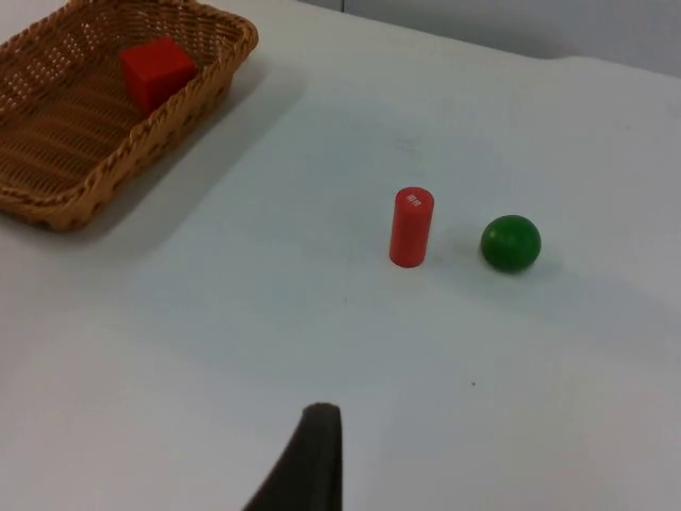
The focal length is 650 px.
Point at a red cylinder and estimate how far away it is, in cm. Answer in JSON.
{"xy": [415, 202], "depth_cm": 47.2}
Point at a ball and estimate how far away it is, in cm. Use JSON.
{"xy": [512, 240], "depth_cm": 48.4}
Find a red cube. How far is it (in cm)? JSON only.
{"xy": [156, 66], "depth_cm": 57.3}
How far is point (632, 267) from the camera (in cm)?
51.6
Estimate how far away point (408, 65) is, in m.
0.70
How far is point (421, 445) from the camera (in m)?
0.41
